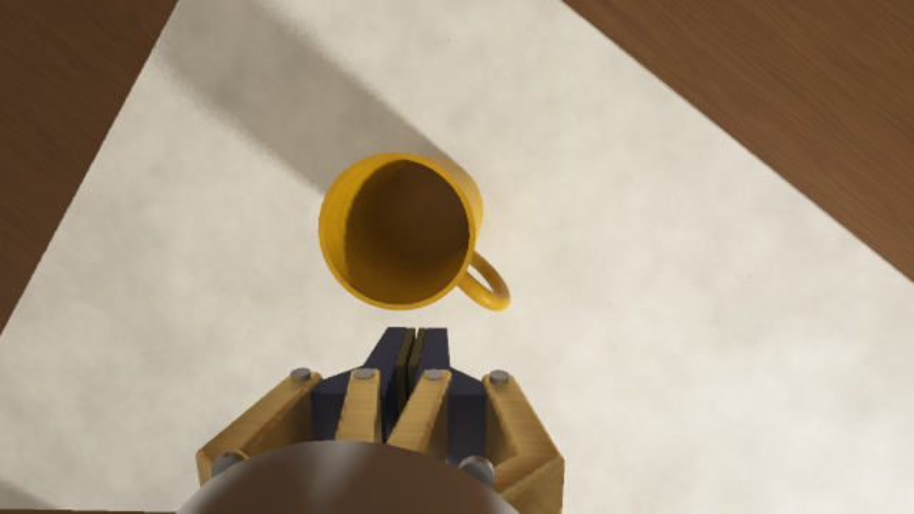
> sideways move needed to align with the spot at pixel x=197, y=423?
left 21 centimeters
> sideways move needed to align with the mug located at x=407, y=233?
left 3 centimeters
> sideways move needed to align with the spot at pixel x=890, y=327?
right 31 centimeters
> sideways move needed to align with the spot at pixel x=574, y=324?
right 10 centimeters
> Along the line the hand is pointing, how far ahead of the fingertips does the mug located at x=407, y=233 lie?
20 centimeters
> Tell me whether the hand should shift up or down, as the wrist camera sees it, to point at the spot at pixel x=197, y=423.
down
